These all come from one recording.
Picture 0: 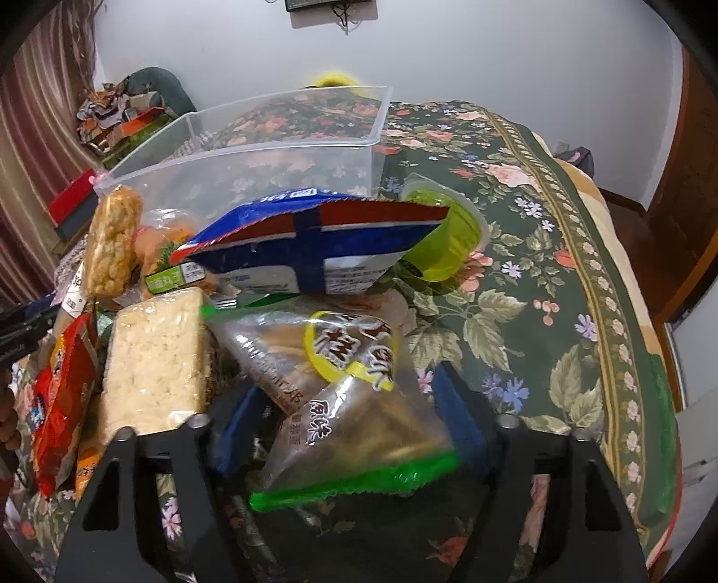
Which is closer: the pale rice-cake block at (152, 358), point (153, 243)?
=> the pale rice-cake block at (152, 358)
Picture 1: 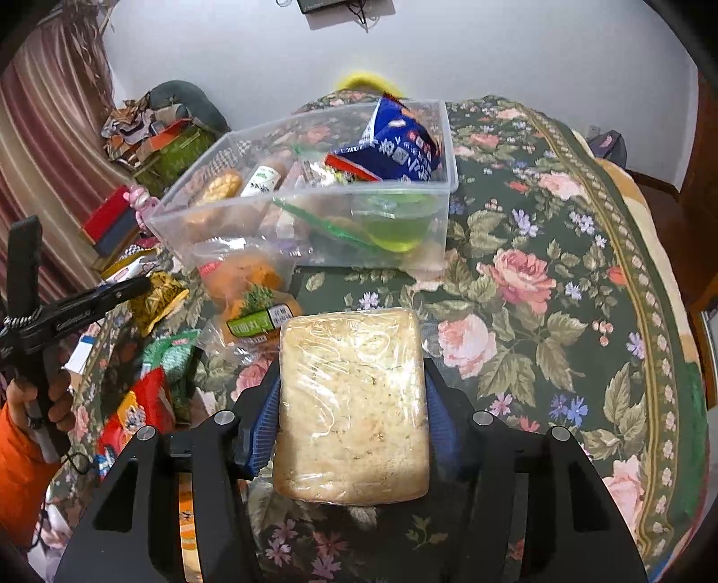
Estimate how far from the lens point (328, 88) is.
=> ~112.0 centimetres
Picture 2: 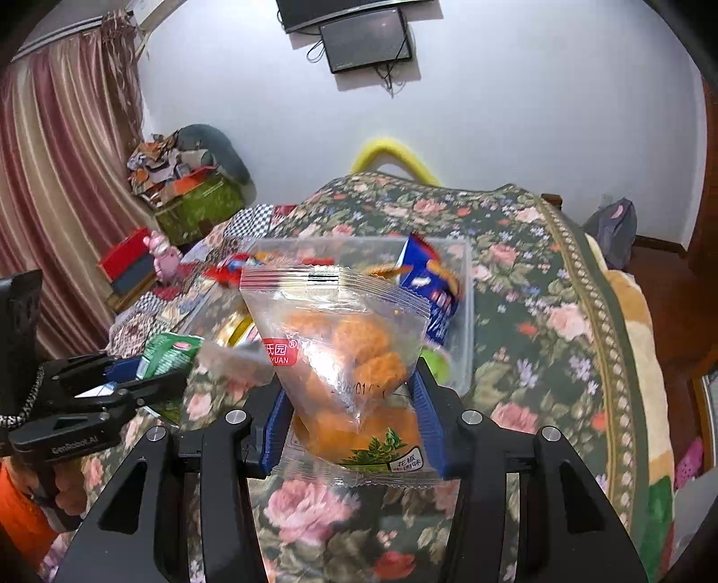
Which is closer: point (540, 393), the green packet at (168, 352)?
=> the green packet at (168, 352)
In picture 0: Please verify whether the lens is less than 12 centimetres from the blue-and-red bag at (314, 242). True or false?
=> true
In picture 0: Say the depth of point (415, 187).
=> ~14.7 centimetres
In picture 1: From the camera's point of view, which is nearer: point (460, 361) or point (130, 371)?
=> point (460, 361)
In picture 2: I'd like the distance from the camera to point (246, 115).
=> ~128.9 centimetres
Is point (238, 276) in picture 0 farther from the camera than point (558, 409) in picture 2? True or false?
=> false
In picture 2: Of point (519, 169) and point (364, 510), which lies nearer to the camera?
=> point (364, 510)
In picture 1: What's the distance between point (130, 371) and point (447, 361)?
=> ~26.8 centimetres
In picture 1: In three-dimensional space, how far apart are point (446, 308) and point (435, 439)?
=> ~9.1 centimetres
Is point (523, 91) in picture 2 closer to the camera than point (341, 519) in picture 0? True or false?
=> false
